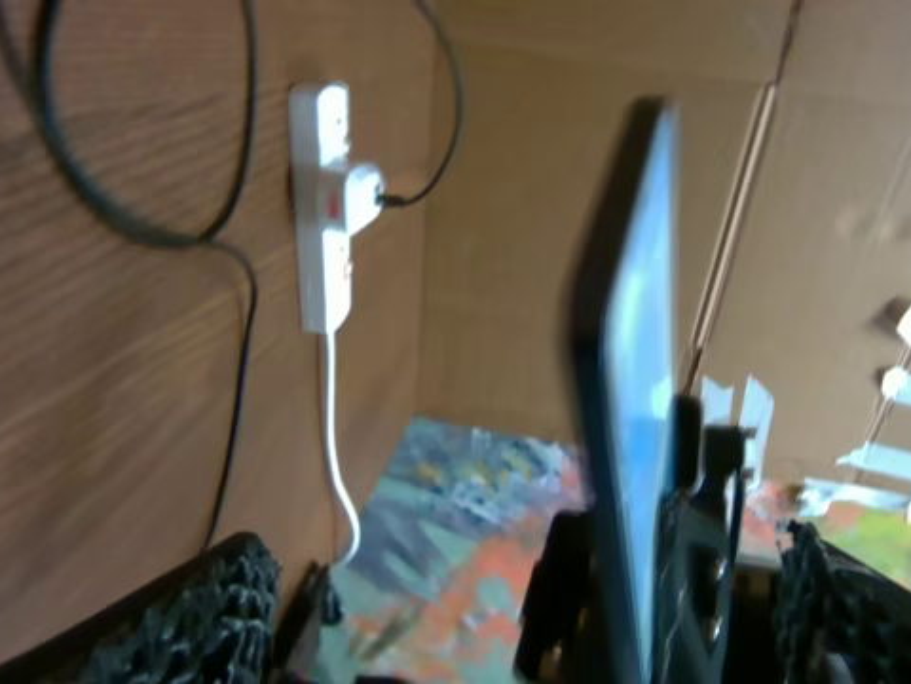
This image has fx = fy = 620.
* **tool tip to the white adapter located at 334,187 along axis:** 40 centimetres
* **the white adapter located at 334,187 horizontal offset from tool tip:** left by 15 centimetres
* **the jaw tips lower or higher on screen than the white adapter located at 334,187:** lower
